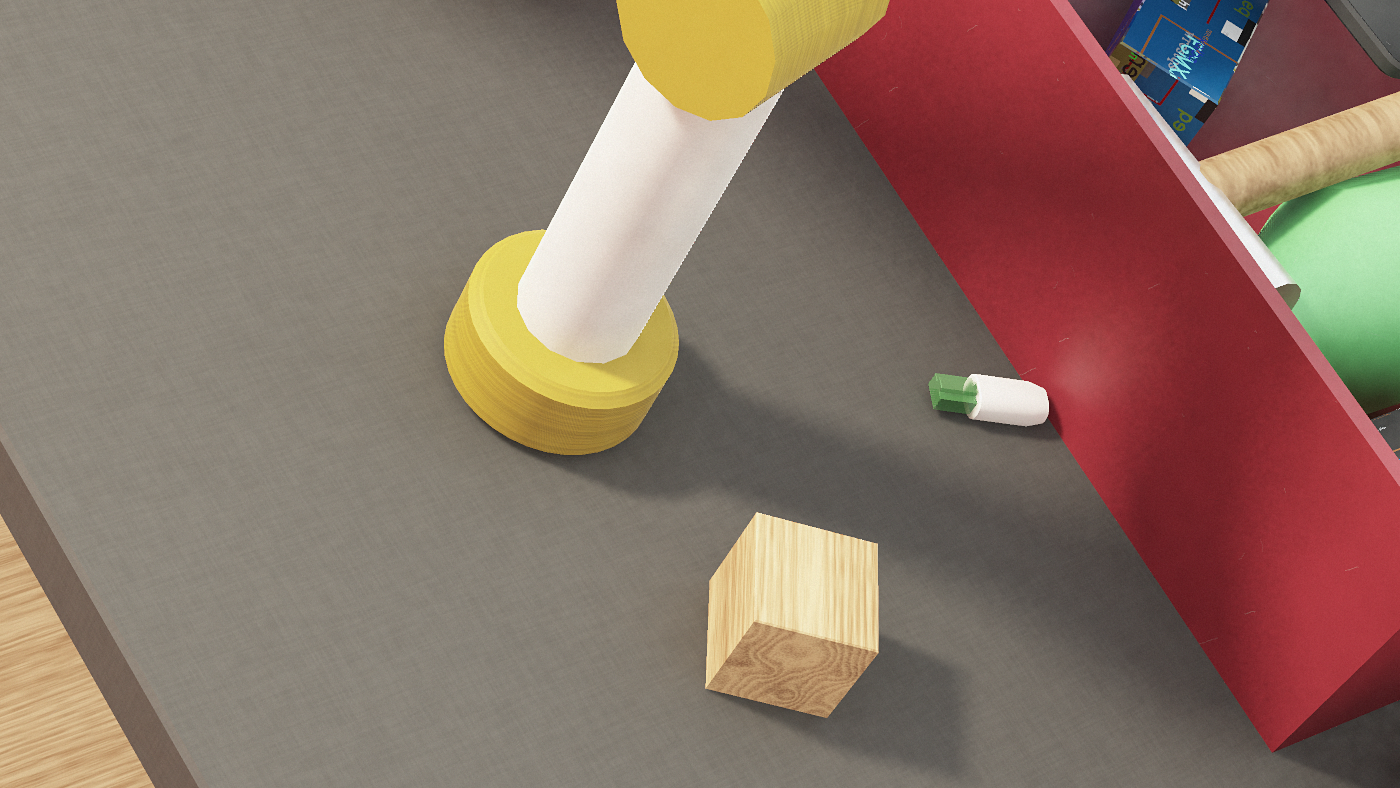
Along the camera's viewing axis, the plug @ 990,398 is one hundred eight centimetres out.
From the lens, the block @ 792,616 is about ninety-five centimetres away.
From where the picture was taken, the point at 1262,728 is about one hundred five centimetres away.
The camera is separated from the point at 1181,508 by one hundred six centimetres.
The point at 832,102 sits one hundred sixteen centimetres from the camera.
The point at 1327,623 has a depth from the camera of one hundred one centimetres.
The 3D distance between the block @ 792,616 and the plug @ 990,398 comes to seventeen centimetres.
